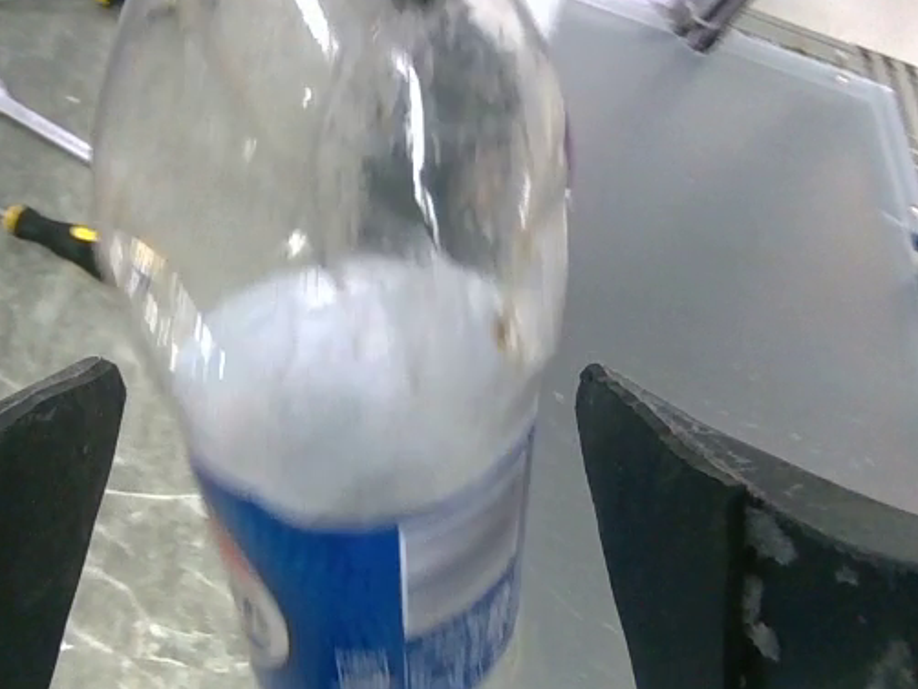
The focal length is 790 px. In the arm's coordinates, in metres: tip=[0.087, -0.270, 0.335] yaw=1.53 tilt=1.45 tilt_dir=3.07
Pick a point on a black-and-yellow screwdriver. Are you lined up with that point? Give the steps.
Black-and-yellow screwdriver: at (64, 238)
Spot straight below the gripper: (206, 633)
Error right in the picture ~ -0.114 m
Error up in the picture ~ 0.217 m
Picture right, in the arm's axes = (cos(yaw), sin(yaw)) = (cos(1.53), sin(1.53)) = (0.041, 0.999)
Picture up, in the arm's axes = (-sin(yaw), cos(yaw)) = (-0.999, 0.041)
Move = error right * picture right + error up * picture up = -0.114 * (0.041, 0.999) + 0.217 * (-0.999, 0.041) = (-0.221, -0.105) m
Target = tip + move = (0.087, -0.270) + (-0.221, -0.105) = (-0.134, -0.375) m
Distance to move = sqrt((-0.221)**2 + (-0.105)**2) = 0.245 m
Lined up (within 0.02 m)? 0.245 >= 0.02, so no
